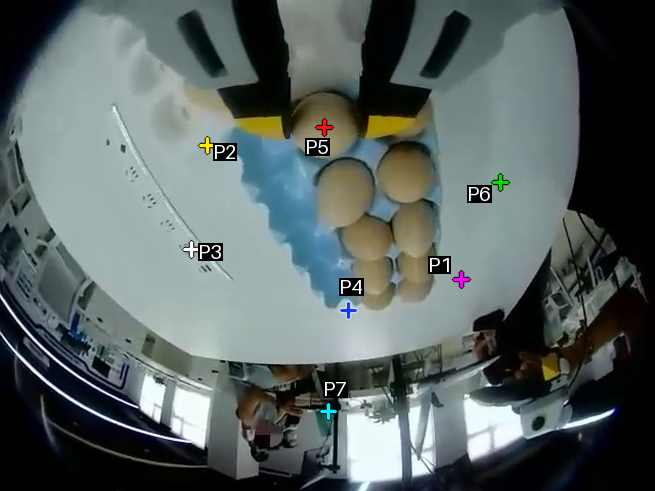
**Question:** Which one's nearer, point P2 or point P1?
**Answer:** point P2

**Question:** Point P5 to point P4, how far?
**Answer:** ~30.6 centimetres

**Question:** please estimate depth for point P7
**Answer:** ~126.0 centimetres

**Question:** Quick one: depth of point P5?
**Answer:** ~9.9 centimetres

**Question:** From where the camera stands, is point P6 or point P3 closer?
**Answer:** point P6

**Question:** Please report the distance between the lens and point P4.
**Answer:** ~34.5 centimetres

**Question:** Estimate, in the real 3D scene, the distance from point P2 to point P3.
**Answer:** ~15.3 centimetres

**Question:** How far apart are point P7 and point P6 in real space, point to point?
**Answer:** ~177.2 centimetres

